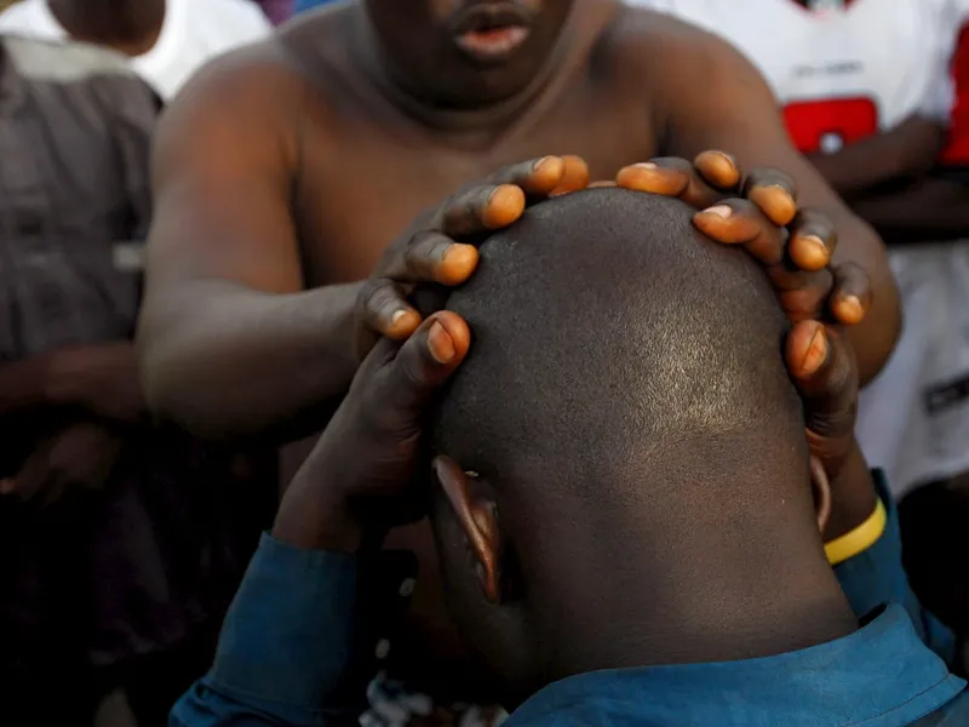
In camera coordinates, the yellow wristband has a depth of forty-four inches.
